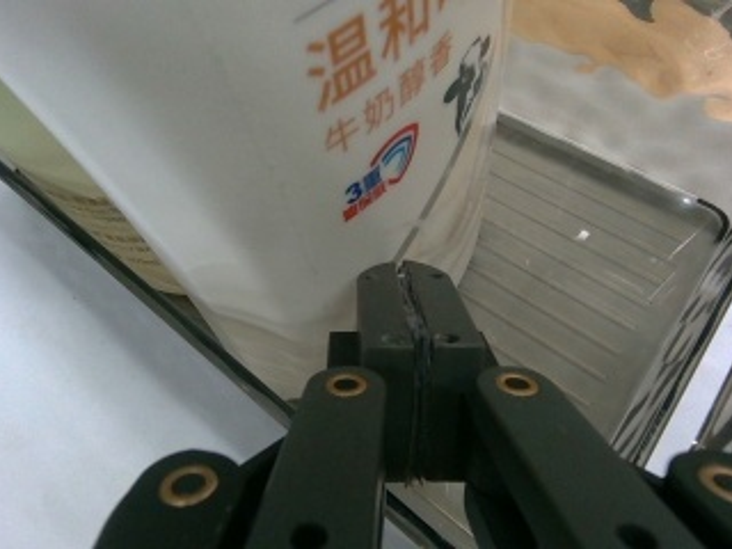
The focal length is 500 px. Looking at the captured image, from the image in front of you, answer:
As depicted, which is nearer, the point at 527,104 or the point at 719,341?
the point at 719,341

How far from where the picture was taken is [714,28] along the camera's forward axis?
0.139 meters

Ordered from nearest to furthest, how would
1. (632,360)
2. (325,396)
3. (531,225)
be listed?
(325,396) → (632,360) → (531,225)

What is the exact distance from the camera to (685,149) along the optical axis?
0.558 feet

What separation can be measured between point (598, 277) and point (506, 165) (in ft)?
0.185

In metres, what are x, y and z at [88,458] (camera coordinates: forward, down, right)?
(0.159, 0.060, -0.090)

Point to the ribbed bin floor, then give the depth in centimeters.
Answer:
[570,275], 17.3 centimeters

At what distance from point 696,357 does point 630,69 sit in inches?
3.64

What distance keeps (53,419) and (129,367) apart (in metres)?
0.029

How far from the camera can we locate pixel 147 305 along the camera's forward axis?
0.594 ft

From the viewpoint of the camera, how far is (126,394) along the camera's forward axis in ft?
0.551

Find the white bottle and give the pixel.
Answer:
(250, 147)

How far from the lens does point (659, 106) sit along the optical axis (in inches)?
6.48

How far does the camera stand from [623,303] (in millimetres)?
166

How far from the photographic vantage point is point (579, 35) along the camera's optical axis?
0.163 metres

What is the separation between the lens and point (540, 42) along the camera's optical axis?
0.174 meters

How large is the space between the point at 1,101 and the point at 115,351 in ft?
0.342

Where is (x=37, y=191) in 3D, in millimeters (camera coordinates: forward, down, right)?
(118, -20, -79)

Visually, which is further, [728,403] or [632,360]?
[632,360]
